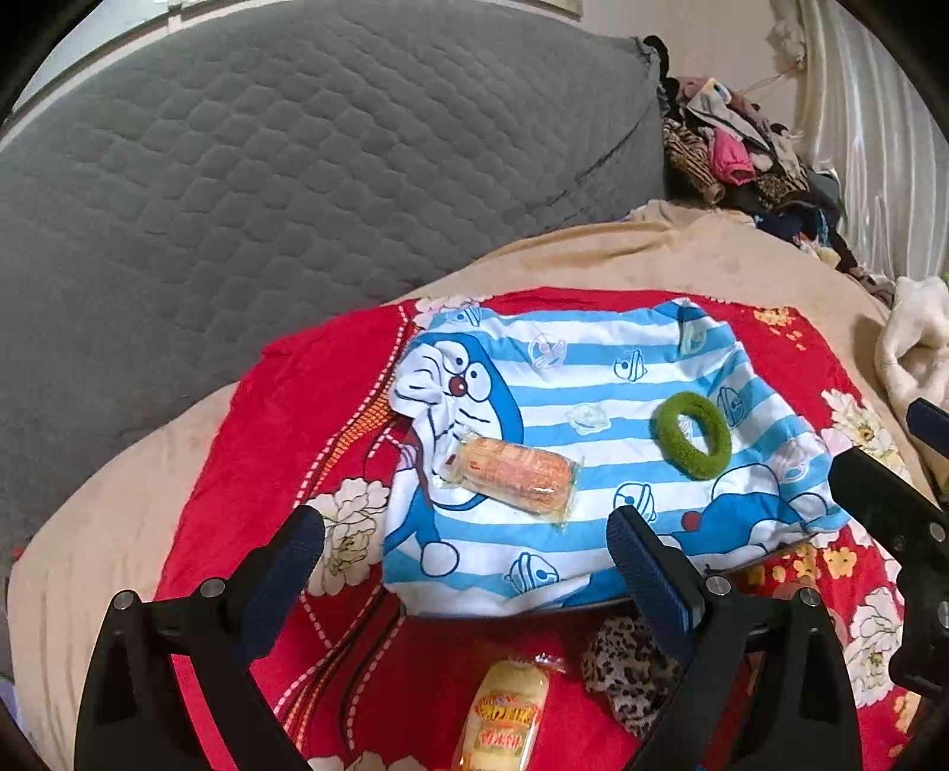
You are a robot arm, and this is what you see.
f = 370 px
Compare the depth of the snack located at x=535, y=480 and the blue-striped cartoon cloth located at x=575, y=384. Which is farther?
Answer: the blue-striped cartoon cloth
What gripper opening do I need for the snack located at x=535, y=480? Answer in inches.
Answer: roughly 1.7 in
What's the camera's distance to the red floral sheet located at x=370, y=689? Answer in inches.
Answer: roughly 6.9 in
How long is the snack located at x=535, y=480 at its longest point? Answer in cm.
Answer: roughly 8.8 cm
